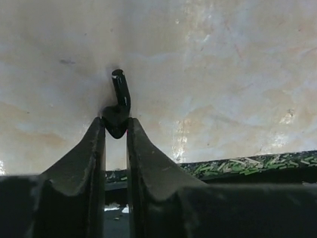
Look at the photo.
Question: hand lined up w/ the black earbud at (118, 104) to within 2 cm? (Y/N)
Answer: Y.

